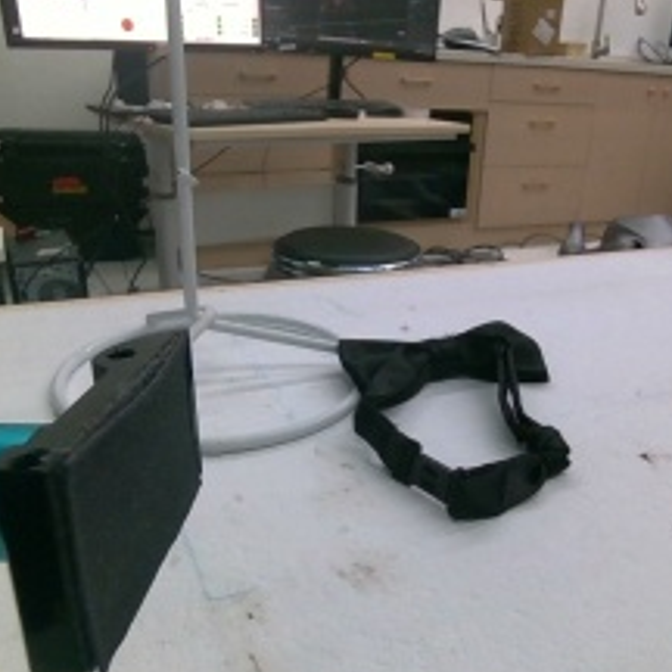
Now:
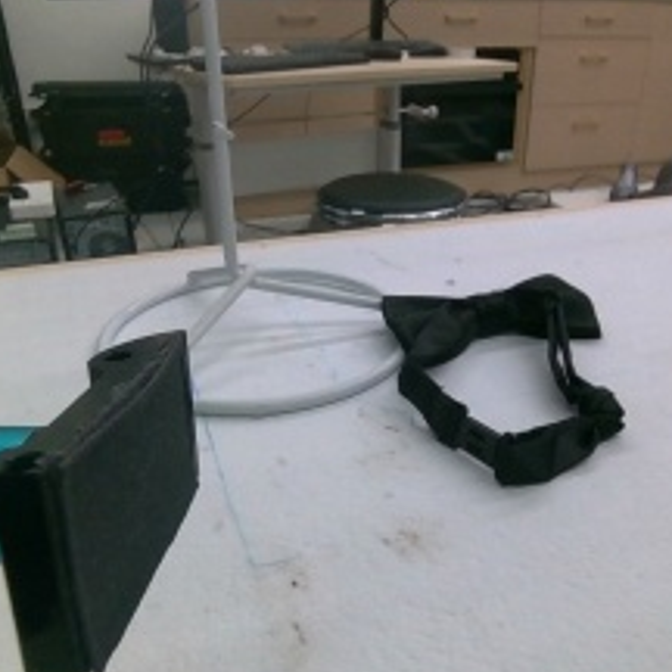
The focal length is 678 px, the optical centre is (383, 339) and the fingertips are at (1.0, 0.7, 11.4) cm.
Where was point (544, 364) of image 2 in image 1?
[494, 405]
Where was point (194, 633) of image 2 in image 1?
[148, 665]
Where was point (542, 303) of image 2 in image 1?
[493, 347]
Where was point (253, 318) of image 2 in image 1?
[211, 360]
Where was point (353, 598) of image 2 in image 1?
[308, 629]
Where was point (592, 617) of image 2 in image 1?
[541, 643]
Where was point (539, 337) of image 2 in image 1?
[489, 380]
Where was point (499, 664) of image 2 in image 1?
out of view
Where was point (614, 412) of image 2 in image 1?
[561, 449]
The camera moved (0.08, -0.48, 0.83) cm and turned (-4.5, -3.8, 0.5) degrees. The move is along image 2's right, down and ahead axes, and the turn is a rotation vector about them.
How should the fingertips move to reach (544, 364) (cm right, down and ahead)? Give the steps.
Match in image 1: (494, 405)
Lens distortion: small, but there's too little parallax to triangulate reliably
Estimated depth: about 28.3 cm
Right of the camera = (x - centre x) * depth / focal length = (544 - 383) * 28.3 / 678 = 6.7 cm
Down from the camera = (y - centre y) * depth / focal length = (364 - 339) * 28.3 / 678 = 1.0 cm
From the fingertips = (right, down, depth) - fingertips = (6.7, 1.0, 28.3) - (1.0, 0.7, 11.4) = (5.7, 0.3, 16.9) cm
Would the fingertips close on that exact spot? no
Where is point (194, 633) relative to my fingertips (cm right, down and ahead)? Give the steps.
Match in image 1: (148, 665)
Lens distortion: small
Without the rotation = (148, 665) rotated by (4.5, 3.8, -0.5) degrees = (207, 598)
Parallax in y = 598 - 633 = -35 px
Pixels from centre = 598 - 339 = 259 px
Depth = (focal length * move down - pixels from centre * move ahead) / parallax = (678 * (-0.48) - 259 * 0.83) / (-35) = (-325.44 - 214.97) / (-35) = -540.41 / (-35) = 15.4 cm
Right of the camera = (x - centre x) * depth / focal length = (194 - 383) * 15.4 / 678 = -4.3 cm
Down from the camera = (y - centre y) * depth / focal length = (633 - 339) * 15.4 / 678 = 6.7 cm
From the fingertips = (right, down, depth) - fingertips = (-4.3, 6.7, 15.4) - (1.0, 0.7, 11.4) = (-5.3, 6.0, 4.0) cm
Would the fingertips close on that exact spot? no
